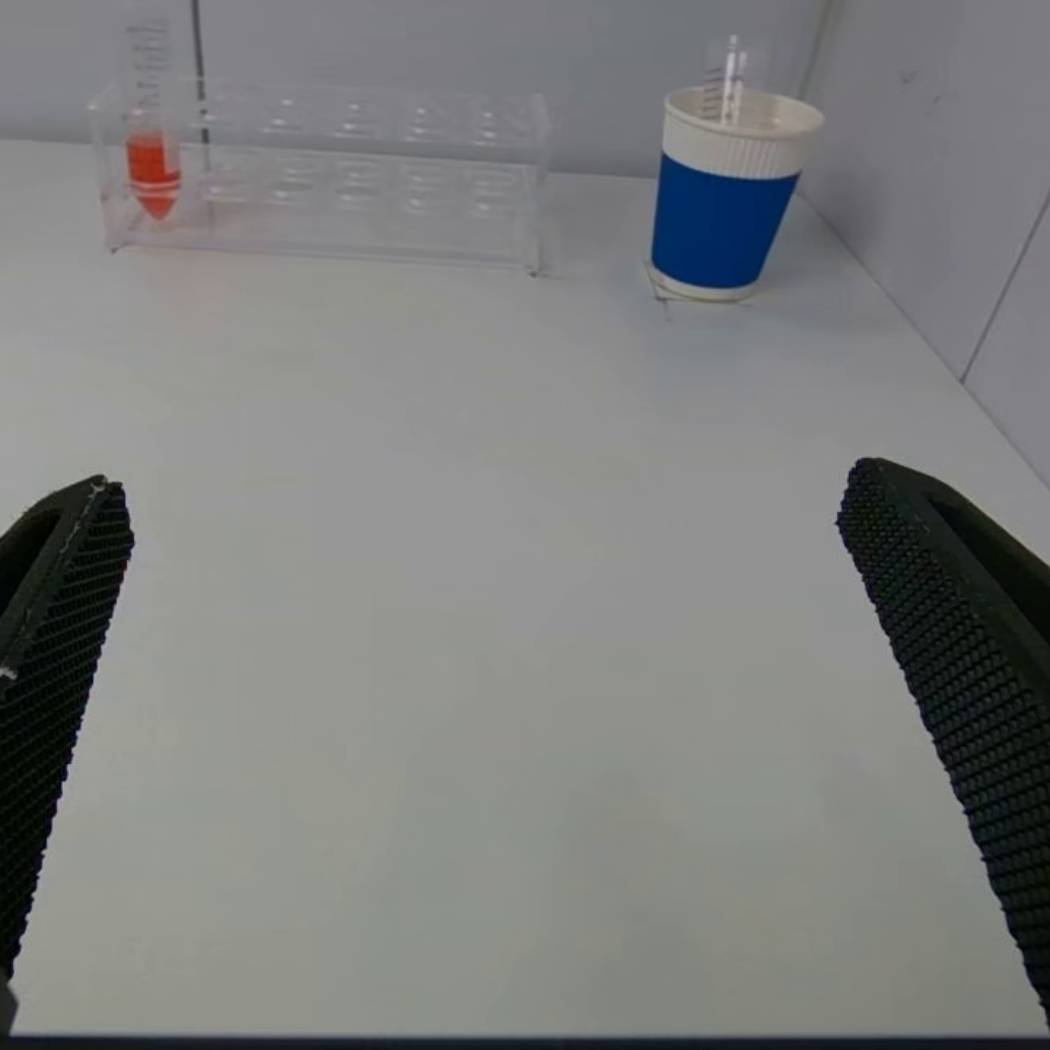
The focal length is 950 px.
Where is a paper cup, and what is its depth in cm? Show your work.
Location: (732, 165)
Edge pixels: (726, 299), (742, 127)
Span in pixels = sqrt((742 - 726)**2 + (299 - 127)**2) = 173 px
True span ~ 8.7 cm
Distance = focal length * true span / span in pixels = 950 * 8.7 / 173 = 47.8 cm
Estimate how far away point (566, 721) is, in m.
0.274
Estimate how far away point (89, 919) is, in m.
0.220
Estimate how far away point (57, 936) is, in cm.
21.7
